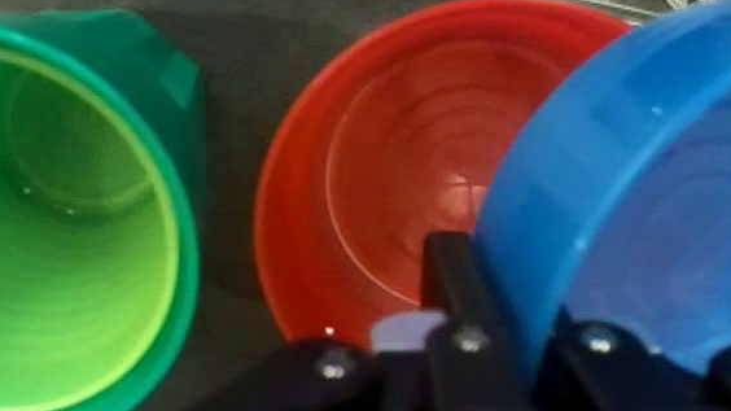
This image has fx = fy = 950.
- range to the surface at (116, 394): 18.5 cm
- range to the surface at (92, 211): 26.4 cm
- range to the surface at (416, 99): 26.3 cm
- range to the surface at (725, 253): 21.2 cm
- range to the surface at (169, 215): 17.4 cm
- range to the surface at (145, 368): 18.3 cm
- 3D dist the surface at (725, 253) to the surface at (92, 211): 16.4 cm
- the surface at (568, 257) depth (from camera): 13.2 cm
